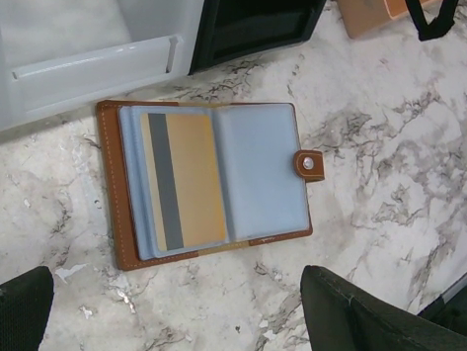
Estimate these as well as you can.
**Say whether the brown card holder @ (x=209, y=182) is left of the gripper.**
No.

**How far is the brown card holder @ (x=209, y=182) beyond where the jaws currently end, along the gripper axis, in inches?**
5

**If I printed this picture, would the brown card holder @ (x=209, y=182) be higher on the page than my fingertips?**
Yes.

